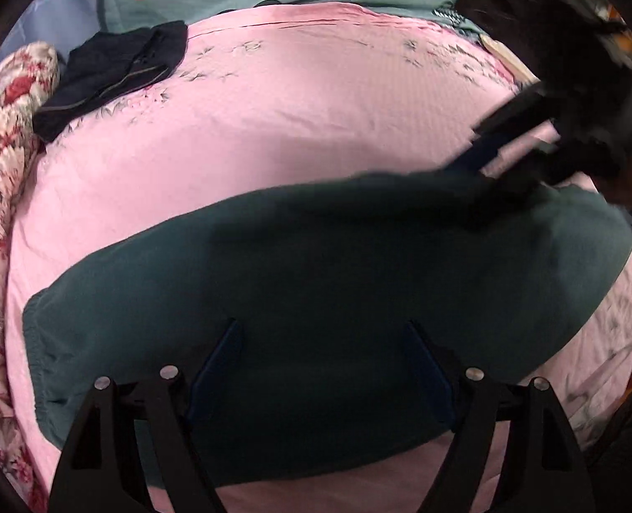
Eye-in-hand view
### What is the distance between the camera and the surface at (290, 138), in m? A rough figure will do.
0.19m

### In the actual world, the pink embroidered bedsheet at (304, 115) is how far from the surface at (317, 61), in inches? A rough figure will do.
5in

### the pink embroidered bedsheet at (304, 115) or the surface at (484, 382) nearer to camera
The surface at (484, 382)

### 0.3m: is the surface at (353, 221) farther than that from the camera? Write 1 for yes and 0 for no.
0

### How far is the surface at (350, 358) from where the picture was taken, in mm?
110mm

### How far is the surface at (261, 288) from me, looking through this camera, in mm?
120mm

